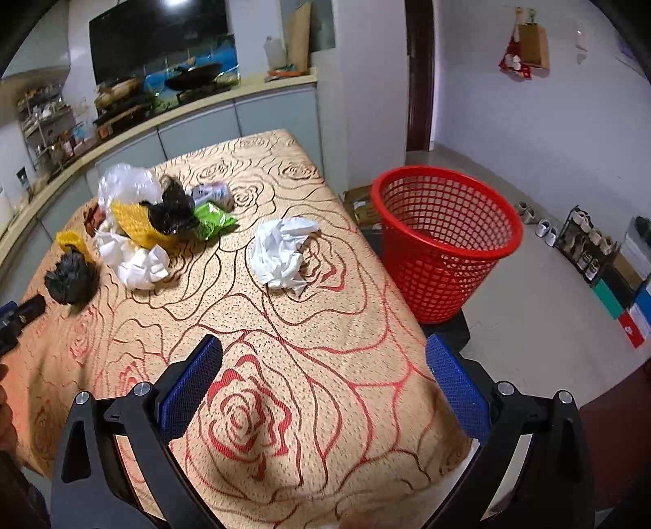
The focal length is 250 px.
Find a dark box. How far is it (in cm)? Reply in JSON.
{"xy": [455, 321], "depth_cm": 36.2}
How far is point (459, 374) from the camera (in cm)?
7.6
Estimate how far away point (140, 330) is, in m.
0.17
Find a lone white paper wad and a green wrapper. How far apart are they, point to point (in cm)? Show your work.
Lone white paper wad: pixel (281, 252), depth ≈ 18.7 cm
Green wrapper: pixel (212, 220), depth ≈ 24.7 cm
Offset across the image ≈ 9.5 cm
Depth offset = 24.7 - 18.7 = 6.0 cm
Distance = √(offset across the image² + depth offset²) = √(9.5² + 6.0²) = 11.2 cm
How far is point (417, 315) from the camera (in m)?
0.35
